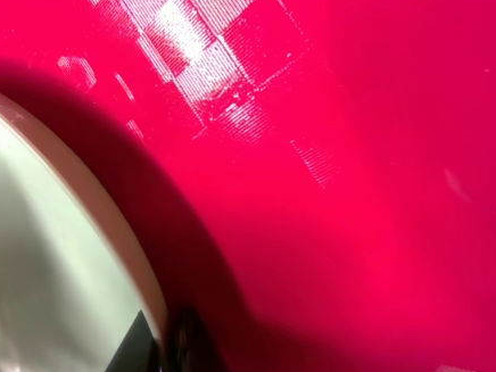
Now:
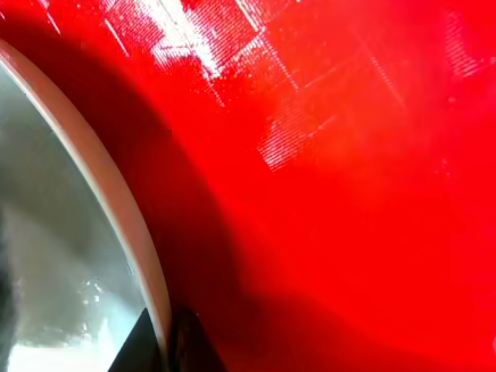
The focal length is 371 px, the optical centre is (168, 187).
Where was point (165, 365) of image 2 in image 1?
on the gripper
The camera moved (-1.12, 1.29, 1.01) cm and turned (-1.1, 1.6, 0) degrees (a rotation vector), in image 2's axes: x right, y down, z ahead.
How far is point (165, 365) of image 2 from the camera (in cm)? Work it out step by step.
Same point in image 1: it moves with the camera, so can't triangulate
Estimated depth: about 7.5 cm
